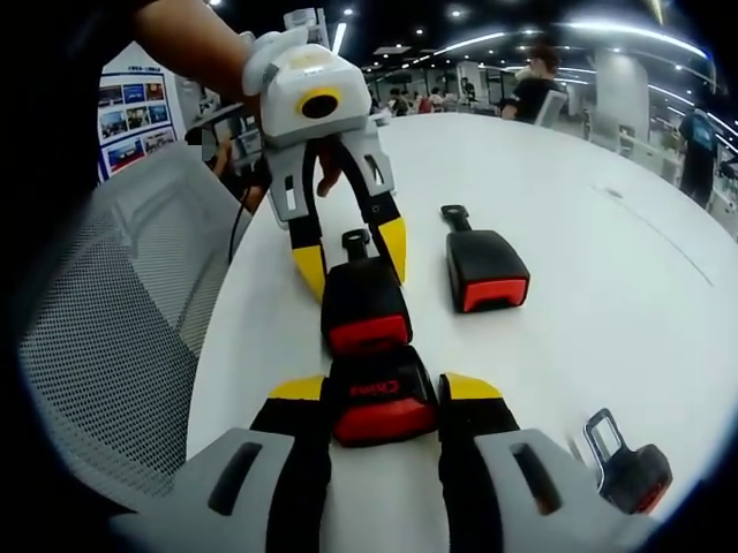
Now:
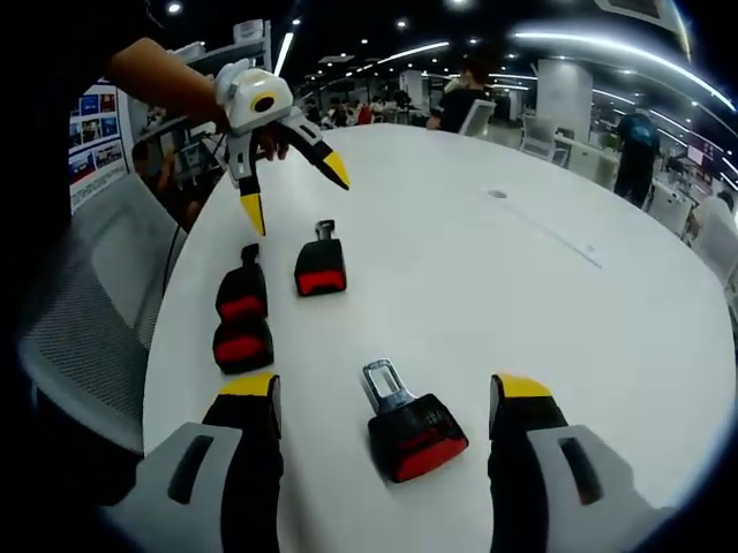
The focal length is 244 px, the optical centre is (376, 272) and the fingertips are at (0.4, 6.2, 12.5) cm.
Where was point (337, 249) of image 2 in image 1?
[503, 245]
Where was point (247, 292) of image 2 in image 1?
[379, 308]
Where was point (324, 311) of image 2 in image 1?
[495, 336]
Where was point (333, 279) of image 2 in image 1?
[514, 290]
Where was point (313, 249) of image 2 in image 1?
[468, 244]
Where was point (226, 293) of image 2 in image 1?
[339, 310]
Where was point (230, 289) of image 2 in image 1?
[344, 303]
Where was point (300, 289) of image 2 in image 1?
[459, 304]
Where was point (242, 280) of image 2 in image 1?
[364, 286]
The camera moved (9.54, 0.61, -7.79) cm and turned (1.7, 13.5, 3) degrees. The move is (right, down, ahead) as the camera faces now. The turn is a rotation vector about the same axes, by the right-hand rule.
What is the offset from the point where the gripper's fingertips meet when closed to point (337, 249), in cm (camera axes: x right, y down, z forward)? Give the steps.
Same point in image 1: (503, 245)
Lens distortion: too large to triangulate
Estimated depth ≈ 25.8 cm
Right of the camera = (x - centre x) × depth / focal length = (337 - 376) × 25.8 / 244 = -4.1 cm
Down from the camera = (y - centre y) × depth / focal length = (249 - 272) × 25.8 / 244 = -2.4 cm
From the fingertips = (right, down, depth) - fingertips = (-4.1, -2.4, 25.8) - (0.4, 6.2, 12.5) = (-4.5, -8.6, 13.3) cm
Between the fingers? no
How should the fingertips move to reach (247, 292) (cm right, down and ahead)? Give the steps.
Same point in image 1: (379, 308)
Lens distortion: too large to triangulate
Estimated depth ≈ 21.0 cm
Right of the camera ≈ -12.3 cm
Down from the camera ≈ 1.9 cm
From the fingertips = (right, down, depth) - fingertips = (-12.3, 1.9, 21.0) - (0.4, 6.2, 12.5) = (-12.7, -4.3, 8.5) cm
Between the fingers? no
